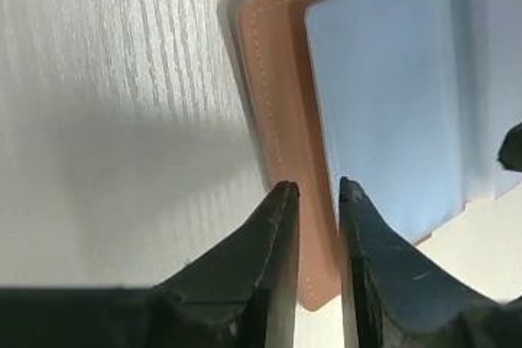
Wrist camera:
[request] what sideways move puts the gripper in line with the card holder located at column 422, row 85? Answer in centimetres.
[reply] right: 3.4 cm
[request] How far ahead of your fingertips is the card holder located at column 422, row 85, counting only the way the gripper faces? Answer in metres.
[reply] approximately 0.048 m
